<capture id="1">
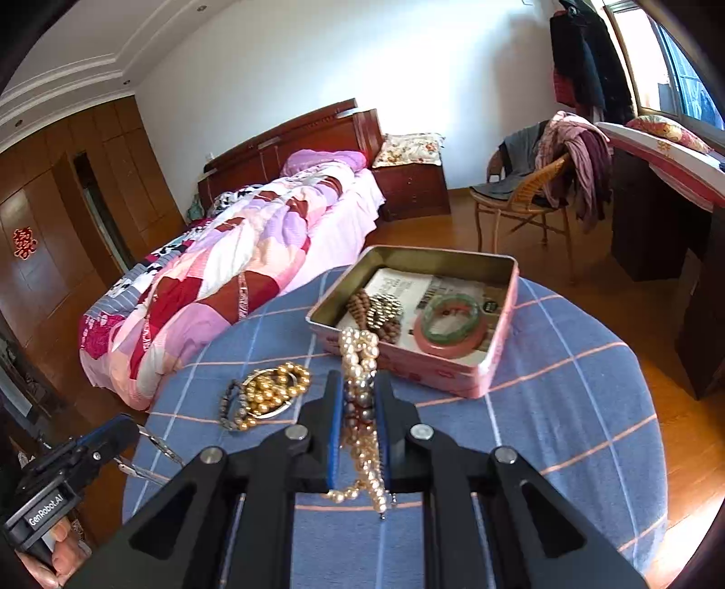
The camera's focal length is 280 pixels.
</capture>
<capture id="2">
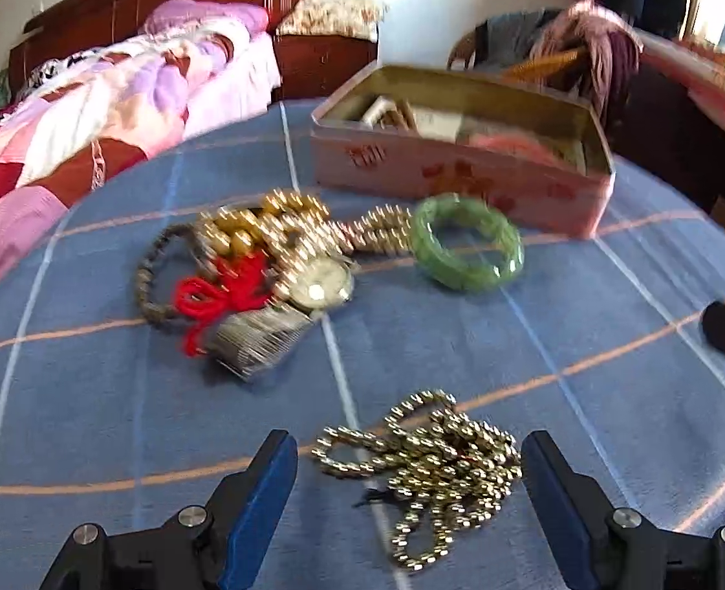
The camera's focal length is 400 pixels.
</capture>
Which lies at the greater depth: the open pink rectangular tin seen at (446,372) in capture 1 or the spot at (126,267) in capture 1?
Of the open pink rectangular tin seen at (446,372) in capture 1 and the spot at (126,267) in capture 1, the more remote from the camera is the spot at (126,267) in capture 1.
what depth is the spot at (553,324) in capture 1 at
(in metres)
The spot at (553,324) in capture 1 is at a depth of 0.231 m.
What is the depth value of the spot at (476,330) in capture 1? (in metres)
The depth at the spot at (476,330) in capture 1 is 0.252 m.
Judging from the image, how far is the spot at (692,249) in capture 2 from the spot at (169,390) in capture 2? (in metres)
Straight-line distance, the spot at (692,249) in capture 2 to the spot at (169,390) in capture 2: 0.343 m.
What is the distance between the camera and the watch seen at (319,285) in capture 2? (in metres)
From where the picture was taken, the watch seen at (319,285) in capture 2 is about 0.186 m away.
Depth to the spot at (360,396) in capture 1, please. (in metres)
The spot at (360,396) in capture 1 lies at roughly 0.113 m from the camera.
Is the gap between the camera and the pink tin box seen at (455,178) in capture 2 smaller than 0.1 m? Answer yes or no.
No.
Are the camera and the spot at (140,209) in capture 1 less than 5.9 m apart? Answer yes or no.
Yes.
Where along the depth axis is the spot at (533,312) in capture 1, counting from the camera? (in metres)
The spot at (533,312) in capture 1 is at a depth of 0.254 m.
